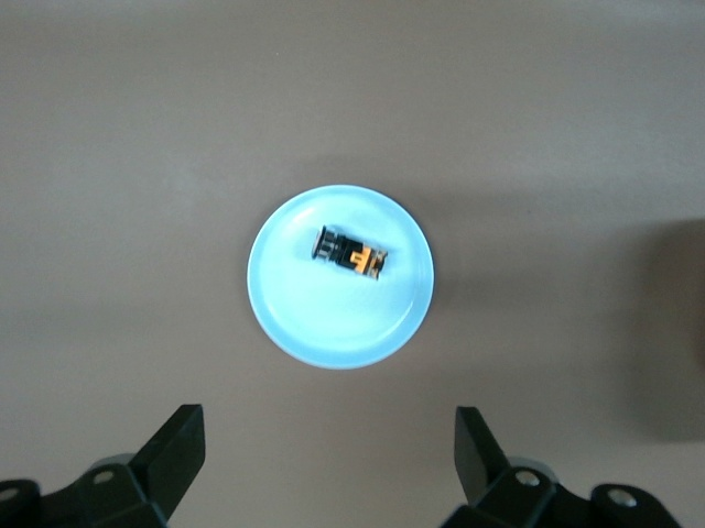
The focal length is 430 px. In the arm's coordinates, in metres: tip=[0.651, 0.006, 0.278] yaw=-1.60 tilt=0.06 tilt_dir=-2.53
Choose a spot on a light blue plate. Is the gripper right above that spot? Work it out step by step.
Light blue plate: pixel (336, 318)
Going straight down, the gripper lands at: (337, 293)
Offset right in the image ~ -0.001 m
Offset up in the image ~ -0.026 m
Image right, in the arm's axes = (cos(yaw), sin(yaw)) = (cos(-1.60), sin(-1.60)) = (-0.029, -1.000)
Image up, in the arm's axes = (-sin(yaw), cos(yaw)) = (1.000, -0.029)
Move = offset right * image right + offset up * image up = -0.001 * (-0.029, -1.000) + (-0.026) * (1.000, -0.029) = (-0.026, 0.002) m
New position = tip + move = (0.651, 0.006) + (-0.026, 0.002) = (0.625, 0.008) m
Distance to move = sqrt((-0.026)**2 + 0.002**2) = 0.026 m
Lined up (within 0.02 m)? 0.026 >= 0.02, so no
